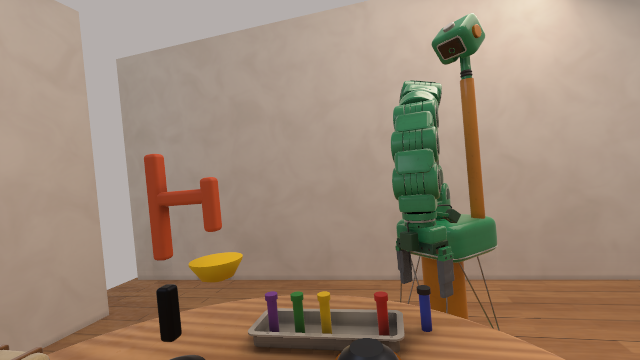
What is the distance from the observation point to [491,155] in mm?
2736

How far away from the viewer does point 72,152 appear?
8.421ft

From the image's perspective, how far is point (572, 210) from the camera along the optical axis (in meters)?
2.60

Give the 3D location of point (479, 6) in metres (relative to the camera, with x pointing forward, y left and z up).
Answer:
(2.716, -1.430, 1.556)

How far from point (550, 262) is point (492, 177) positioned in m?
0.88

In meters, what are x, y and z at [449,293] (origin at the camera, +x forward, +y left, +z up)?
(0.587, -0.251, -0.220)

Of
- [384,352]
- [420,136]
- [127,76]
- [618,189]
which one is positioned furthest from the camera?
[127,76]

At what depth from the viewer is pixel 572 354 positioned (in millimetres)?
1643

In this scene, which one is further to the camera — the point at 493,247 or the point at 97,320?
the point at 97,320

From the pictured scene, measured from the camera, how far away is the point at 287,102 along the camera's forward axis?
3204 millimetres

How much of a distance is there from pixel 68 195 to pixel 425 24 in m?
3.47

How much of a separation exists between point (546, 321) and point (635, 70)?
2154 mm

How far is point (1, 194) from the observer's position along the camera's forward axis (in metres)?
2.09

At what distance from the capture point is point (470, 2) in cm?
273.3

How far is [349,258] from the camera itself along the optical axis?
10.164 ft

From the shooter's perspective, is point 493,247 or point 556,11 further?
point 556,11

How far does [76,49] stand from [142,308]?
7.911 ft

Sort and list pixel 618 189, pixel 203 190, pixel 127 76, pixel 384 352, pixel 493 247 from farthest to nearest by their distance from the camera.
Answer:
1. pixel 127 76
2. pixel 618 189
3. pixel 493 247
4. pixel 203 190
5. pixel 384 352

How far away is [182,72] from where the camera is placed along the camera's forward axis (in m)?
3.51

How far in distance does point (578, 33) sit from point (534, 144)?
969 millimetres

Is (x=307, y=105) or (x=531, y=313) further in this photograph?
(x=307, y=105)

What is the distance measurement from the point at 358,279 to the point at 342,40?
241.6 cm

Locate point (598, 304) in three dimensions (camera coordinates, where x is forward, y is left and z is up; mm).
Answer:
(2150, -1977, -884)
